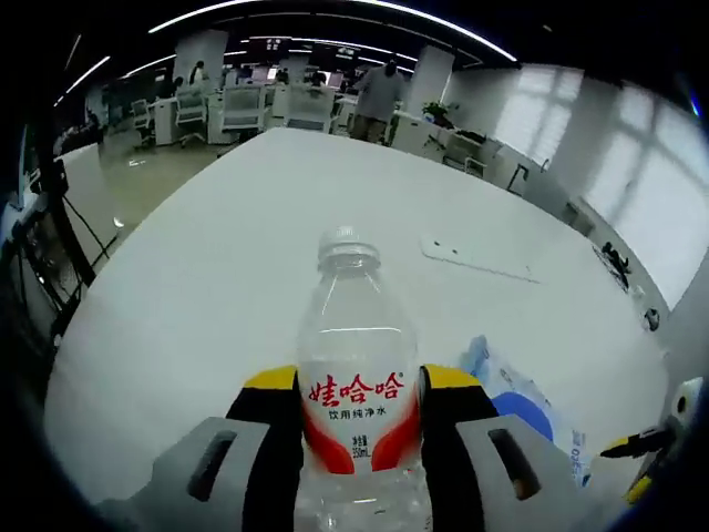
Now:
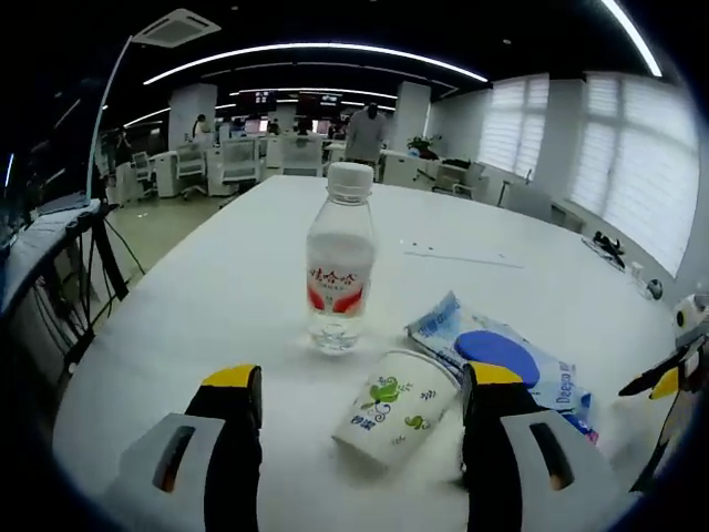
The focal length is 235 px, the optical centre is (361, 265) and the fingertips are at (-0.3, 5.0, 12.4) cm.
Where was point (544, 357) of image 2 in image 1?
[560, 423]
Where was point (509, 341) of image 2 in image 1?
[533, 405]
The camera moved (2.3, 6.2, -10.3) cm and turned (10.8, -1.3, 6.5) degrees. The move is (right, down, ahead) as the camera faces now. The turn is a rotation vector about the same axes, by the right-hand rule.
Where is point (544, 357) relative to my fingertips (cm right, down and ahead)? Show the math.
In image 1: (560, 423)
Lens distortion: too large to triangulate
Depth by eye: about 20.8 cm
Right of the camera: about 22.7 cm
Down from the camera: about 11.5 cm
From the fingertips = (right, down, depth) - fingertips = (22.7, 11.5, 20.8) - (-0.3, 5.0, 12.4) = (23.0, 6.5, 8.4) cm
Between the fingers? no
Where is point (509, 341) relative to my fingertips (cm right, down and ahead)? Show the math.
In image 1: (533, 405)
Lens distortion: too large to triangulate
Depth by eye: about 23.4 cm
Right of the camera: about 18.0 cm
Down from the camera: about 9.4 cm
From the fingertips = (right, down, depth) - fingertips = (18.0, 9.4, 23.4) - (-0.3, 5.0, 12.4) = (18.3, 4.4, 11.0) cm
Between the fingers? no
